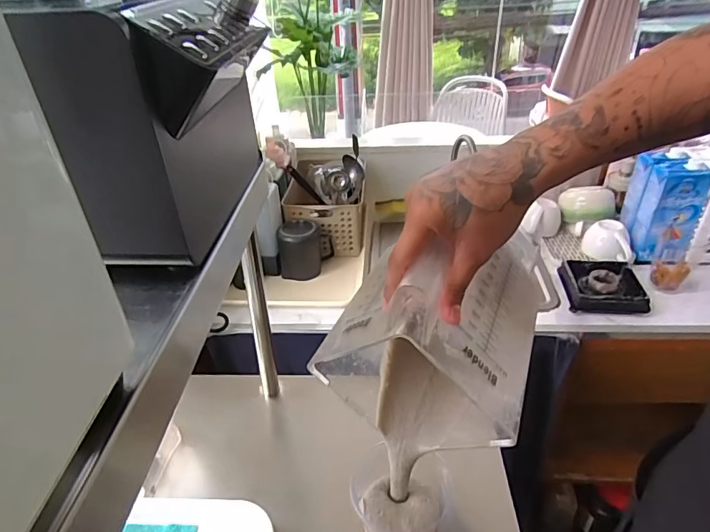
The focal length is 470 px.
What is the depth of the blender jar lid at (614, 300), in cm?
93.5
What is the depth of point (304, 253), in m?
0.991
